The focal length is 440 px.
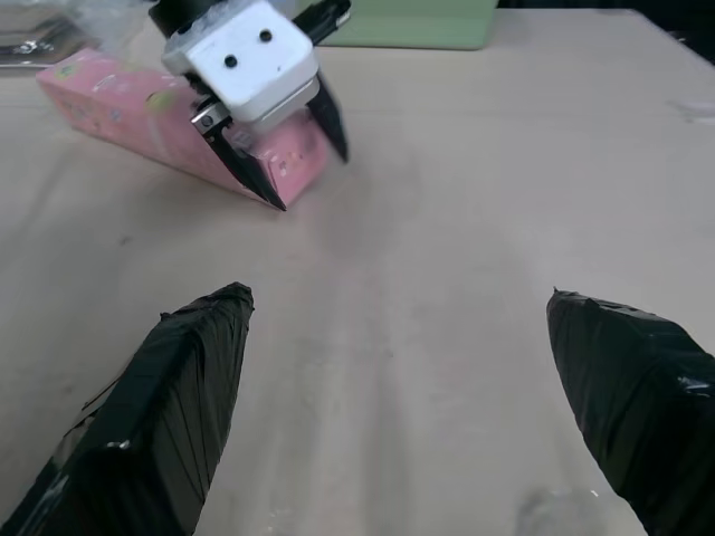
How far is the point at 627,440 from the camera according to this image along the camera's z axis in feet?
0.231

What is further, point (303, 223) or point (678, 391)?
point (303, 223)

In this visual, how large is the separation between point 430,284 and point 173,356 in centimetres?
20.5

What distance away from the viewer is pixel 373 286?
25.9 centimetres

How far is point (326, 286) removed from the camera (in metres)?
0.260

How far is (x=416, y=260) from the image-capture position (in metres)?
0.272

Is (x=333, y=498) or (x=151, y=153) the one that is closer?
(x=333, y=498)

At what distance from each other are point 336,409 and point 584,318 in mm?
143

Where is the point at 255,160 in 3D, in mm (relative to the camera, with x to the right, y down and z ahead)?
(-61, -70, 276)

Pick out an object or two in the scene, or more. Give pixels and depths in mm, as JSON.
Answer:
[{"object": "pink box", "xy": [124, 105], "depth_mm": 335}]

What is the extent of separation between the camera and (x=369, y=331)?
23.6 centimetres

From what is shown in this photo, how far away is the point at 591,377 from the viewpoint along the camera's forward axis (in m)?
0.082

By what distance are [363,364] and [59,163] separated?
1.073ft

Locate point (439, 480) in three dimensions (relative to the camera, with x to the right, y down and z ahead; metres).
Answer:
(0.036, 0.087, 0.182)

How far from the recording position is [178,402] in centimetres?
6.3

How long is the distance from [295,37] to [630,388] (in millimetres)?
201

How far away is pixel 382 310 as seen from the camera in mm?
246
